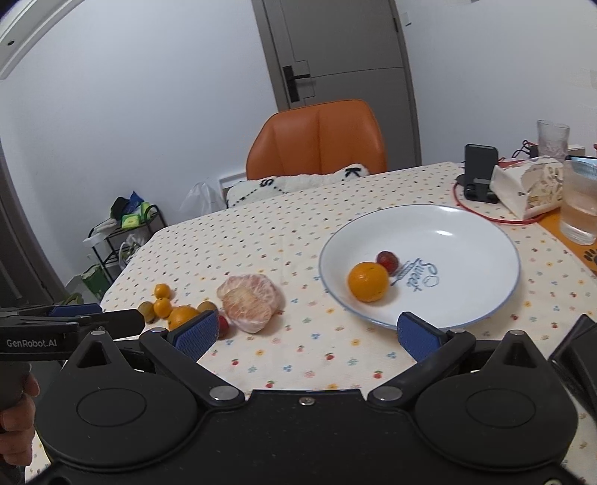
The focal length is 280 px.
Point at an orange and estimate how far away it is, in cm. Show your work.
Position in the image: (368, 278)
Opposite edges: (347, 282), (389, 282)
Span in the image = 389 − 347 = 42 px
Actual span ≈ 4.0 cm
Depth = focal length × actual span / span in the image = 280 × 4.0 / 42 = 26.7 cm
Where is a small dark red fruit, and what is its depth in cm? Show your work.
Position in the image: (386, 258)
Opposite edges: (379, 252), (397, 269)
Span in the image = √((397 − 379)² + (269 − 252)²) = 25 px
Actual span ≈ 2.6 cm
Depth = focal length × actual span / span in the image = 280 × 2.6 / 25 = 29.1 cm
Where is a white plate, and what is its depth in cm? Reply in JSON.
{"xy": [459, 271], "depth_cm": 26.8}
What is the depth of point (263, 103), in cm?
157.4
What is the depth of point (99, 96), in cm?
136.6
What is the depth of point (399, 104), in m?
1.600
